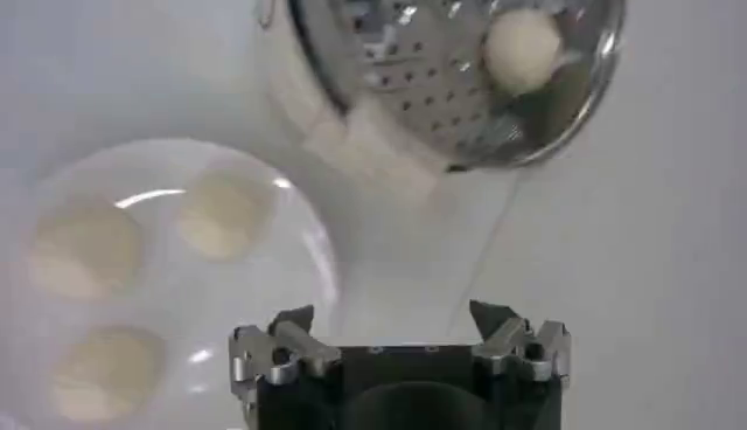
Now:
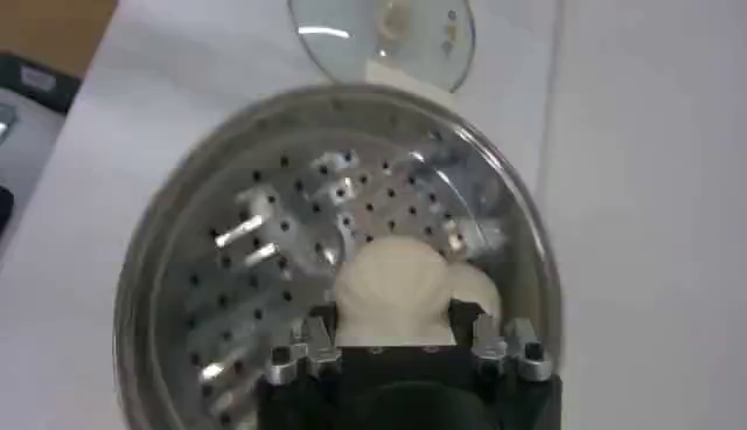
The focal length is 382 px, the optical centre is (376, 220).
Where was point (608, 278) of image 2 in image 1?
[596, 165]
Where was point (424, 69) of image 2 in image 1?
out of view
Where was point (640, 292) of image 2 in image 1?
[614, 189]
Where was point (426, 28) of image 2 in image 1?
out of view
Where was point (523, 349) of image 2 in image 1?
on the gripper
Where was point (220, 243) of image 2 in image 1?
out of view
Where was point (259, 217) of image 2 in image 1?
out of view
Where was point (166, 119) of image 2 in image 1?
out of view
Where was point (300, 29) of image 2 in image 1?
out of view
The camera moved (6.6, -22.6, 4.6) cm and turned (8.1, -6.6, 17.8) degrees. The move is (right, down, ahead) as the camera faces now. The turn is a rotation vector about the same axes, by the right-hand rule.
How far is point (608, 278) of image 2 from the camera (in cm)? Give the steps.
Match in image 1: (596, 165)
Lens distortion: small
Corrected for the turn = (596, 165) rotated by (-8.1, 6.6, -17.8) degrees = (631, 142)
Parallax in y = 142 − 278 = -136 px
Pixels from centre = 142 − 220 = -78 px
Depth = (focal length × move down − pixels from centre × move ahead) ÷ parallax = (382 × (-22.6) − (-78) × 4.6) ÷ (-136) = (-8633.2 − (-358.8)) ÷ (-136) = -8274.4 ÷ (-136) = 60.8 cm
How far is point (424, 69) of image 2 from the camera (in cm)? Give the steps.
Match in image 1: out of view, so can't triangulate
Estimated depth ≈ 54.2 cm
